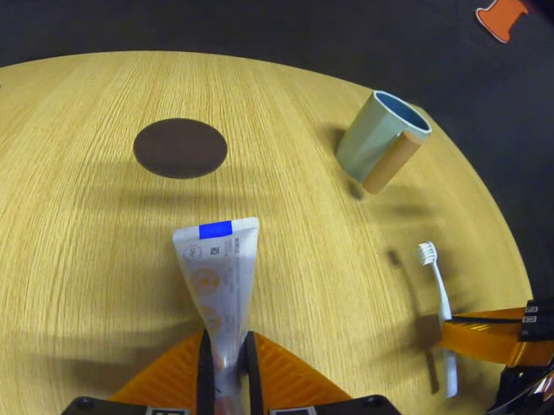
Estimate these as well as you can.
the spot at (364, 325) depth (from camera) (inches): 8.2
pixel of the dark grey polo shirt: Not in view.
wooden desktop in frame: True.
